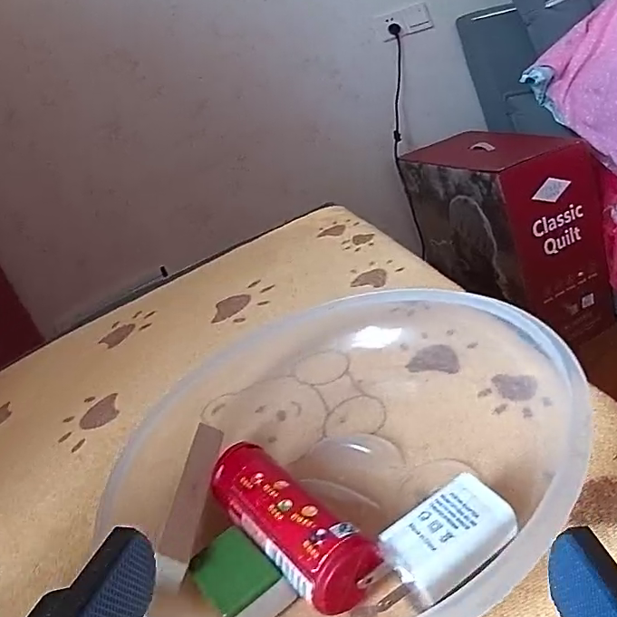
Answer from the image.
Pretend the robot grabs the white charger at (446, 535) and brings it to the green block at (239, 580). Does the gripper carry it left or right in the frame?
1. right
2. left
2
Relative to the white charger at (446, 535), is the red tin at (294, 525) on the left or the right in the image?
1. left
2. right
1
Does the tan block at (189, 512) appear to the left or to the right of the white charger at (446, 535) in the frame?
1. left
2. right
1
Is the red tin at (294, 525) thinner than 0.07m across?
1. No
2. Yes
2
